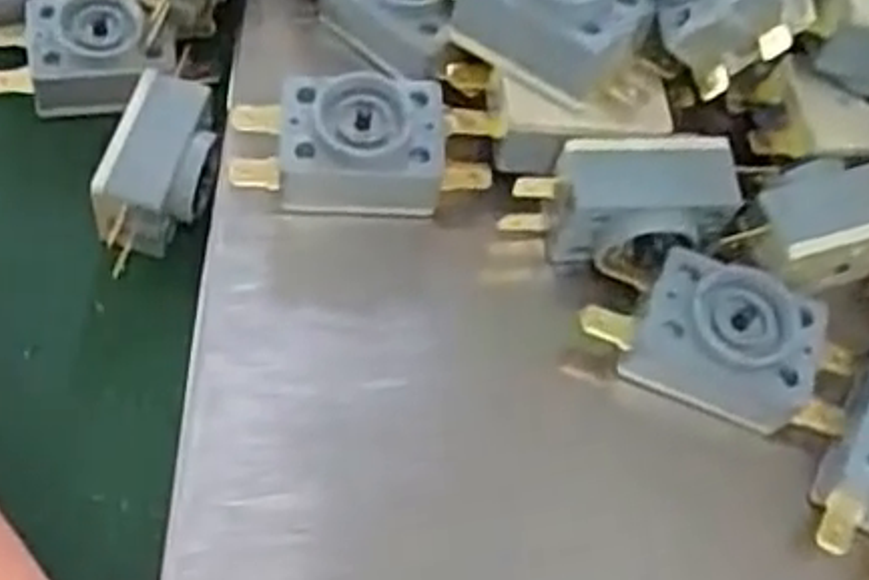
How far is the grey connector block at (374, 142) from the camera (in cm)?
27.1
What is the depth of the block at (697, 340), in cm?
25.9
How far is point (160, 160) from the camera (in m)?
0.282
